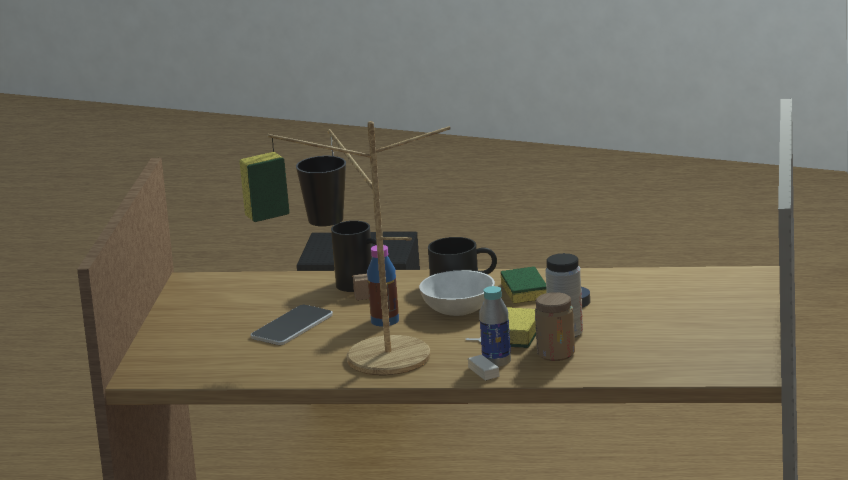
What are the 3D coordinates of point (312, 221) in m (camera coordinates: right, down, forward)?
(-0.195, -0.032, 4.596)

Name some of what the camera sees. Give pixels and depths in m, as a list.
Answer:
- mug [351, 252]: 4.860 m
- cup [323, 188]: 4.555 m

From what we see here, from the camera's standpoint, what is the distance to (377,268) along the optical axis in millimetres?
4694

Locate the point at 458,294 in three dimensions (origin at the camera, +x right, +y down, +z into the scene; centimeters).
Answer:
(6.3, 10.0, 481.7)

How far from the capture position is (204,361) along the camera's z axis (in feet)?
15.212

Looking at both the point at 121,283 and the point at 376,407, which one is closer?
the point at 121,283

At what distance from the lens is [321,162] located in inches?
181.97

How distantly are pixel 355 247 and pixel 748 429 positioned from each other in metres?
1.740

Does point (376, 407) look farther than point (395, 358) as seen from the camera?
Yes

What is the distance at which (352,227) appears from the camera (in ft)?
16.128

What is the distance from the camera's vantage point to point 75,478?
20.580ft

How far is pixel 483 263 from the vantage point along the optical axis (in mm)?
7370

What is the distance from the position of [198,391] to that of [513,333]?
55.7 cm

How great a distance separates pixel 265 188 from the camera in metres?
4.339

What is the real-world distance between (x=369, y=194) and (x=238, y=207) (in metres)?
0.397

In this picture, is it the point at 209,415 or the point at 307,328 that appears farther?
the point at 209,415

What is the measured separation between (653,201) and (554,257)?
3168mm

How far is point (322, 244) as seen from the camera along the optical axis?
656.4 cm
